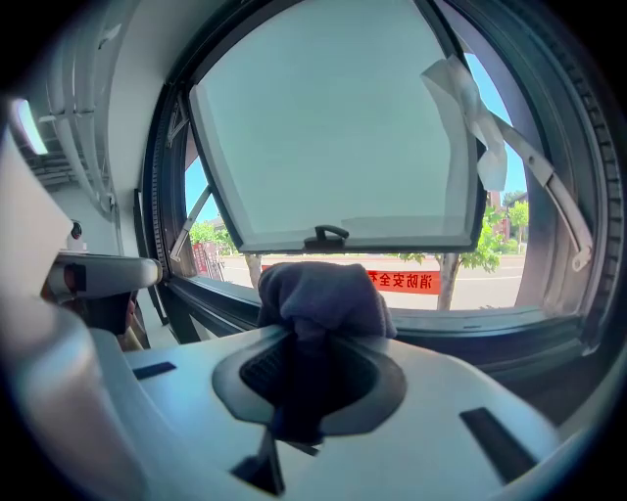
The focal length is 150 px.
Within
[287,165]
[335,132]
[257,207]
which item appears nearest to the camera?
[335,132]

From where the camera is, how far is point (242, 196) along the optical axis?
0.49 metres

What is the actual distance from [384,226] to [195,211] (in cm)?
61.6

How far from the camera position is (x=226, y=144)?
1.315 feet

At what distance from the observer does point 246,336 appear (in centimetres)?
7.3

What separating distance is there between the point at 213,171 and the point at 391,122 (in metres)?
0.60

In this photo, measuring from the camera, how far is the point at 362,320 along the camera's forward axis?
79mm

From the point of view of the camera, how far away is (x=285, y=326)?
3.61 inches

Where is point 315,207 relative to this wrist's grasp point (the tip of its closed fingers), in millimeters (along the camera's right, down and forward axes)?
(10, -176, 300)

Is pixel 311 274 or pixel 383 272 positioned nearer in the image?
pixel 311 274

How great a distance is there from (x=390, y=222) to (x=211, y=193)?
62.8 cm

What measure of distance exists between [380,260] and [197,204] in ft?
12.75

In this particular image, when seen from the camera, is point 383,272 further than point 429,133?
Yes

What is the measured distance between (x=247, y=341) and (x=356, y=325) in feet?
0.20

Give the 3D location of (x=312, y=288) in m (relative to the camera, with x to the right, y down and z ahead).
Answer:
(-0.002, 0.022, 0.086)

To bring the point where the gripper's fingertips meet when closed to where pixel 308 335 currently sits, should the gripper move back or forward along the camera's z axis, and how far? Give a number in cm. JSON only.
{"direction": "back", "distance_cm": 2.3}

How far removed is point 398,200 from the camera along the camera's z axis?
30.8 centimetres

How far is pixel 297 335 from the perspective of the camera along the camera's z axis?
8.7 cm

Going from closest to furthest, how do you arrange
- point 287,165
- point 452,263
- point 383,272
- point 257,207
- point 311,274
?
point 311,274, point 287,165, point 257,207, point 452,263, point 383,272

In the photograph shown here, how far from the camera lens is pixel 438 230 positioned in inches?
11.64

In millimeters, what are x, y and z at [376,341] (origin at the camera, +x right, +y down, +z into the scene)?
(34, 49, 70)

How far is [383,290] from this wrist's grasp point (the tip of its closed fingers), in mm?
4238

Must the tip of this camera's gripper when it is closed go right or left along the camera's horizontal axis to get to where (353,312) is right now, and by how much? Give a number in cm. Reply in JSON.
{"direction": "right", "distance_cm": 2.9}

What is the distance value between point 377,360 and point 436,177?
36.9 cm

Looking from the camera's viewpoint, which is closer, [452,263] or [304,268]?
[304,268]

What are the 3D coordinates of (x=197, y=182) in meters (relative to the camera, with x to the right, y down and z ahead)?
(-0.452, -0.266, 0.450)

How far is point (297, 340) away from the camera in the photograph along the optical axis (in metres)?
0.09
